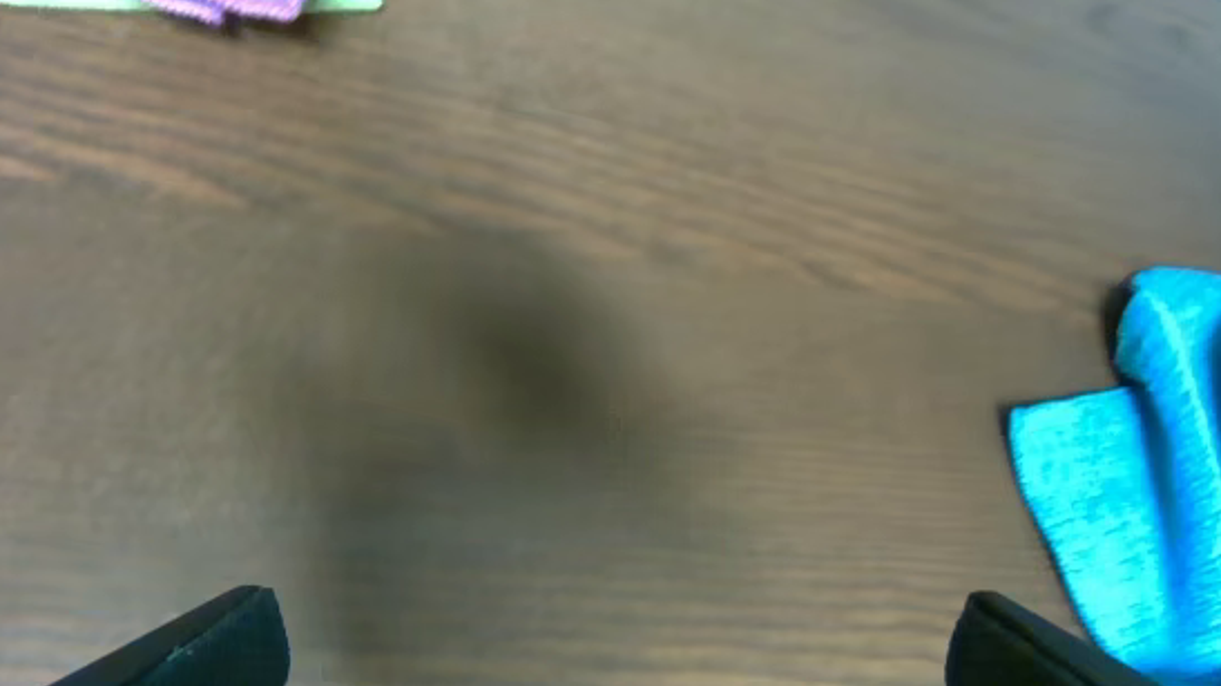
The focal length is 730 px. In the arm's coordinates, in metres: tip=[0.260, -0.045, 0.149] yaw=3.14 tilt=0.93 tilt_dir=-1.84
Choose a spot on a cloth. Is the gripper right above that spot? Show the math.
Cloth: at (1168, 481)
Going straight down, the gripper lands at: (443, 667)
Offset right in the image: about 0.340 m
Offset up in the image: about 0.090 m
Image right, in the arm's axes = (cos(yaw), sin(yaw)) = (cos(3.14), sin(3.14)) = (-1.000, 0.002)
Image up, in the arm's axes = (-sin(yaw), cos(yaw)) = (-0.002, -1.000)
Move = offset right * image right + offset up * image up = 0.340 * (-1.000, 0.002) + 0.090 * (-0.002, -1.000) = (-0.340, -0.089) m
New position = tip + move = (0.260, -0.045) + (-0.340, -0.089) = (-0.080, -0.134) m
Length of the move = sqrt((-0.340)^2 + (-0.089)^2) = 0.351 m
Lined up (within 0.02 m)? 0.351 >= 0.02, so no
